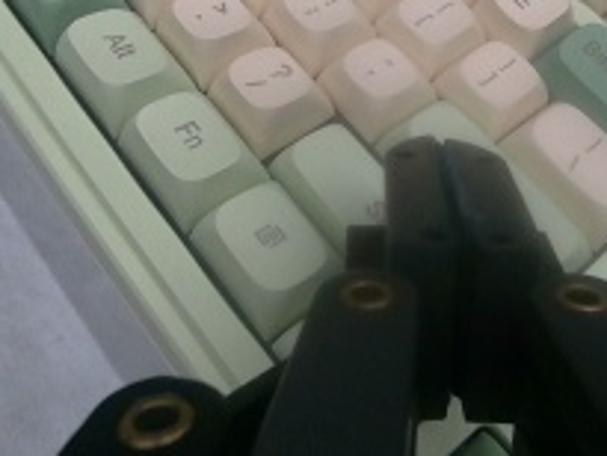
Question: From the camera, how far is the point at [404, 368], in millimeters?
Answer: Approximately 59mm.

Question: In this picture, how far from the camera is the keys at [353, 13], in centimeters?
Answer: Approximately 12.6cm.

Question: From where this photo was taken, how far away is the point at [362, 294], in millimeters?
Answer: Approximately 71mm.

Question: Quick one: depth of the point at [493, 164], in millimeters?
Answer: Approximately 89mm.

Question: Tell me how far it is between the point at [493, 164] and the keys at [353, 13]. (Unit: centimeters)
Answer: Approximately 5.3cm.

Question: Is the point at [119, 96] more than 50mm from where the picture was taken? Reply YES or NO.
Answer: YES.

